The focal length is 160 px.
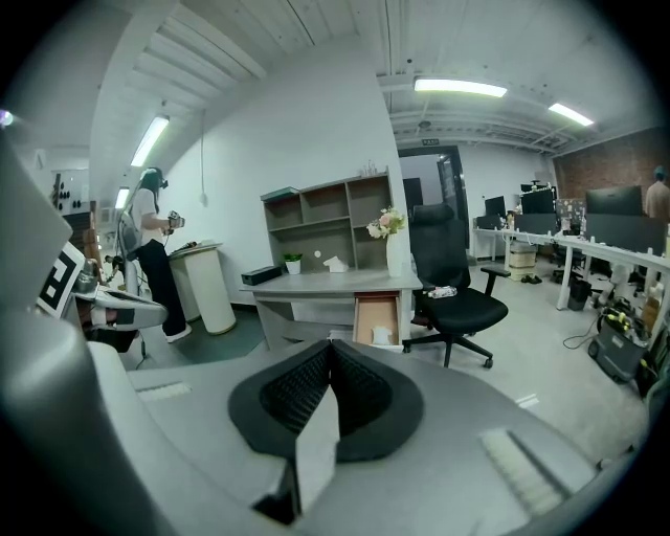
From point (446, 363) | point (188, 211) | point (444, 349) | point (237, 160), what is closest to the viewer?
point (446, 363)

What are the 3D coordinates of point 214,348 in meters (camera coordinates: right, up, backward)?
(-0.881, -0.630, -0.920)

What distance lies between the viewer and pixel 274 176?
1.117 meters

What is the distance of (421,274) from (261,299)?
1.168 meters

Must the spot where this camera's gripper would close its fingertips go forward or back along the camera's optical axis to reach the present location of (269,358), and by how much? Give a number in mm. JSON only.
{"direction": "back", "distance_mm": 31}

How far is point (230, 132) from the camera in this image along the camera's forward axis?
1.151 m

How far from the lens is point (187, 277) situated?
1.328 metres

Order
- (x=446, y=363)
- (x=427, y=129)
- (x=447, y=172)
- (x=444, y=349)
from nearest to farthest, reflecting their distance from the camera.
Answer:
1. (x=446, y=363)
2. (x=444, y=349)
3. (x=427, y=129)
4. (x=447, y=172)

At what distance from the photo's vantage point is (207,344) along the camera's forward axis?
0.946 m

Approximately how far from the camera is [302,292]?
754 mm

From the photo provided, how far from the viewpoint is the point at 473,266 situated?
2716mm

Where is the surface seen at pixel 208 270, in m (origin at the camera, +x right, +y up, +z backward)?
(-1.008, -0.065, -1.086)

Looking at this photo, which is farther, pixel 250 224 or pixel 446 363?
pixel 250 224

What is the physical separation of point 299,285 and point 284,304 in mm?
454

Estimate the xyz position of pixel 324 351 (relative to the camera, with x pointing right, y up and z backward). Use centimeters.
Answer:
(-0.6, -5.8, -9.6)

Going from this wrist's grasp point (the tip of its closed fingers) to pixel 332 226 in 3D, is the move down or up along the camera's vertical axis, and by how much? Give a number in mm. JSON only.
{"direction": "up", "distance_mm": 303}

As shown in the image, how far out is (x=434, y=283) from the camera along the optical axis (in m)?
1.131

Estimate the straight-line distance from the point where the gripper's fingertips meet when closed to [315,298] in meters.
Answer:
0.694

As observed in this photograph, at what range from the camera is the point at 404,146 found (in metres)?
2.631

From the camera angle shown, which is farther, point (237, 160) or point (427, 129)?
point (427, 129)

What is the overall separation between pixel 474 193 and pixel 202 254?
14.457 feet

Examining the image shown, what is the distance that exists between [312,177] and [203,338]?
5.080ft

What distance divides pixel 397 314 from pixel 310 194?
0.904 meters

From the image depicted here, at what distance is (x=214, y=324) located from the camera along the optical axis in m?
1.100

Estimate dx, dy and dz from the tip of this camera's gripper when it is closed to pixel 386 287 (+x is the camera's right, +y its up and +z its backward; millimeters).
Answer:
(227, -50, -529)

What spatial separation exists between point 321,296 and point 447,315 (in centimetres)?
71.3

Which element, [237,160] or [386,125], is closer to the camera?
[386,125]
